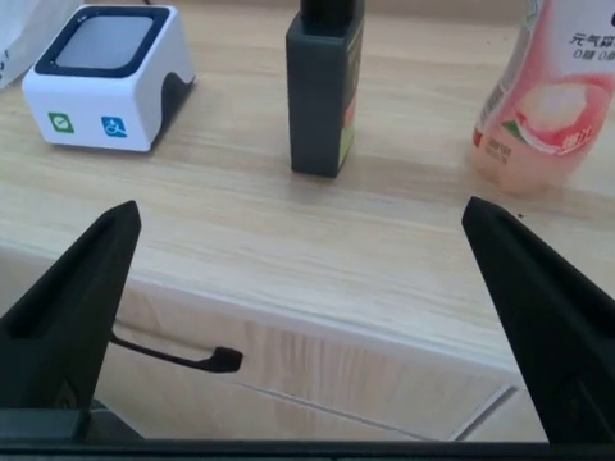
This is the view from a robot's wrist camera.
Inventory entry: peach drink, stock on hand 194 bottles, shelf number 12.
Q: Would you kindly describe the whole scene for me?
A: A pale surface holds a white device with a dark top panel on the left, a tall dark container in the middle and a pink drink bottle on the right. Two black gripper fingers reach in from the sides. Below the edge of the surface are pale panels and a curved black item.
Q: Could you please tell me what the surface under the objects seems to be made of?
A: It seems to be made of light wood or a wood-effect laminate.
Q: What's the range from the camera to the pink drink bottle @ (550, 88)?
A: 23.1 cm
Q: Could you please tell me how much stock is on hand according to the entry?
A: 194 bottles
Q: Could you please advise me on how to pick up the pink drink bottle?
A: Grip it gently around its body and keep it upright, so that it isn't squashed or tipped over.
